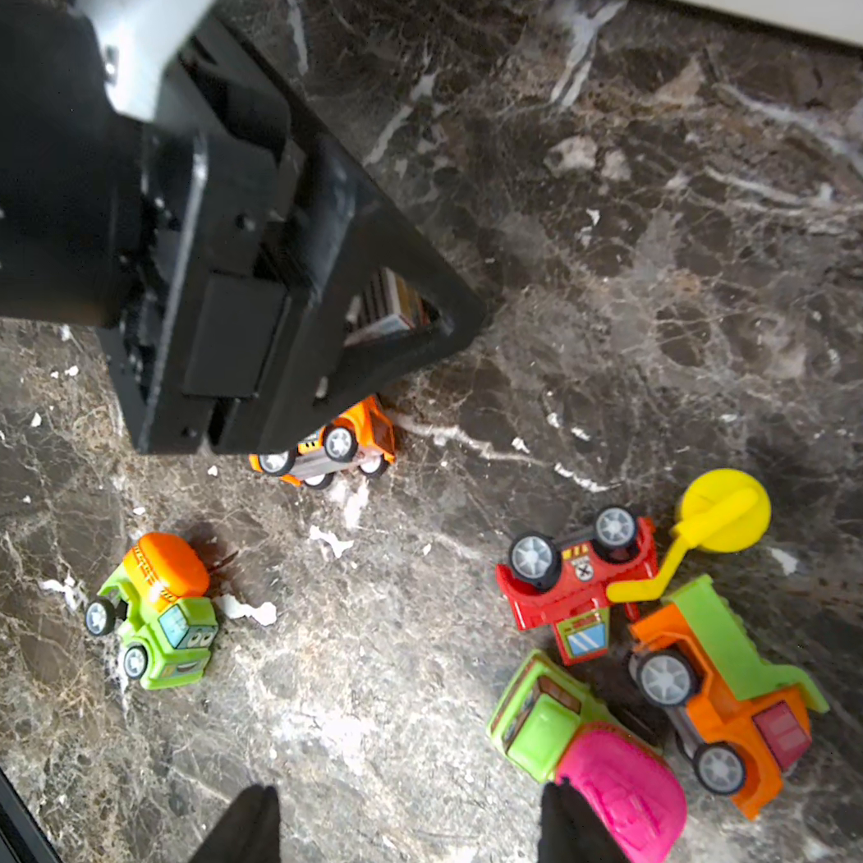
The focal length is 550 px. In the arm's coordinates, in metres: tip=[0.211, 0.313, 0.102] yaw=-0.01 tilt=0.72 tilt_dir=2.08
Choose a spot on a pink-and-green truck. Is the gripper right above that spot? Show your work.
Pink-and-green truck: pixel (584, 751)
Spot straight below the gripper: (502, 712)
Error right in the image ≈ 0.024 m
Error up in the image ≈ -0.004 m
Image right, in the arm's axes = (cos(yaw), sin(yaw)) = (cos(-0.01), sin(-0.01)) = (1.000, -0.010)
Image up, in the arm's axes = (-sin(yaw), cos(yaw)) = (0.010, 1.000)
Move = error right × image right + error up × image up = 0.024 × (1.000, -0.010) + (-0.004) × (0.010, 1.000) = (0.024, -0.004) m
New position = tip + move = (0.211, 0.313) + (0.024, -0.004) = (0.235, 0.309) m
Distance to move = √(0.024² + (-0.004)²) = 0.024 m
Lined up (within 0.02 m)? 0.024 ≥ 0.02, so no
